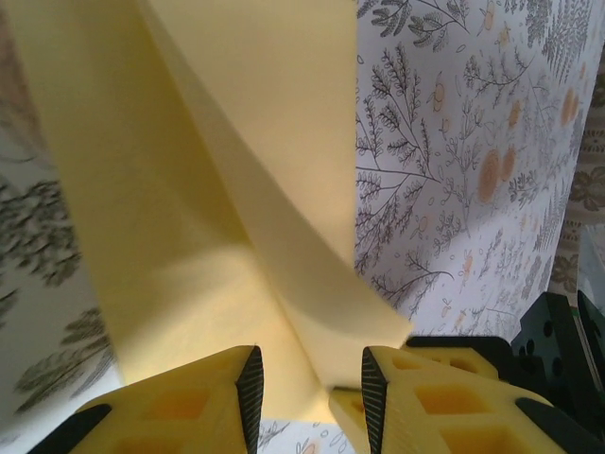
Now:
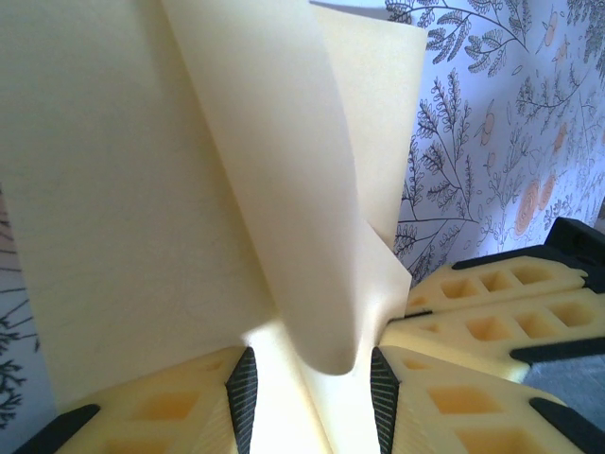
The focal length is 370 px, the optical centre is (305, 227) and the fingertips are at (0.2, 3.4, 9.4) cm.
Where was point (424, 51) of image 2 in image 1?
[372, 26]
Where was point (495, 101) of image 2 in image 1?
[443, 74]
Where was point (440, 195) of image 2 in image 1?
[400, 151]
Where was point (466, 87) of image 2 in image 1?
[413, 59]
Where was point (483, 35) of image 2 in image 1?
[424, 16]
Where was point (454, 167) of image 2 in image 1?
[410, 128]
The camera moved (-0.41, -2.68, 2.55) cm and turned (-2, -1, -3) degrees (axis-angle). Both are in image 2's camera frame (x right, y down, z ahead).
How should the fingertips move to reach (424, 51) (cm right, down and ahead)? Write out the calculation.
Match in image 1: (372, 26)
Lens distortion: small
With the camera's turn undone = (372, 26) rotated by (2, 1, 3) degrees = (391, 12)
Shift in y = 12 - 51 = -39 px
Pixels from centre = 12 - 227 = -215 px
Depth = (focal length * move down - pixels from centre * move ahead) / shift = (370 * (-2.68) - (-215) * 2.55) / (-39) = (-991.6 - (-548.25)) / (-39) = -443.35 / (-39) = 11.4 cm
Right of the camera = (x - centre x) * depth / focal length = (424 - 305) * 11.4 / 370 = 3.7 cm
Down from the camera = (y - centre y) * depth / focal length = (51 - 227) * 11.4 / 370 = -5.4 cm
Offset = (right, down, depth) - fingertips = (3.7, -5.4, 11.4) - (0.2, 3.4, 9.4) = (3.5, -8.8, 2.0) cm
If I closed now, would that point be between the fingertips? no
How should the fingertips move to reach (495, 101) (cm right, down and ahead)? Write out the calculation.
Match in image 1: (443, 74)
Lens distortion: small
With the camera's turn undone = (443, 74) rotated by (2, 1, 3) degrees = (461, 65)
Shift in y = 65 - 101 = -36 px
Pixels from centre = 65 - 227 = -162 px
Depth = (focal length * move down - pixels from centre * move ahead) / shift = (370 * (-2.68) - (-162) * 2.55) / (-36) = (-991.6 - (-413.1)) / (-36) = -578.5 / (-36) = 16.1 cm
Right of the camera = (x - centre x) * depth / focal length = (495 - 305) * 16.1 / 370 = 8.3 cm
Down from the camera = (y - centre y) * depth / focal length = (101 - 227) * 16.1 / 370 = -5.5 cm
Offset = (right, down, depth) - fingertips = (8.3, -5.5, 16.1) - (0.2, 3.4, 9.4) = (8.1, -8.9, 6.7) cm
If I closed now, would that point be between the fingertips? no
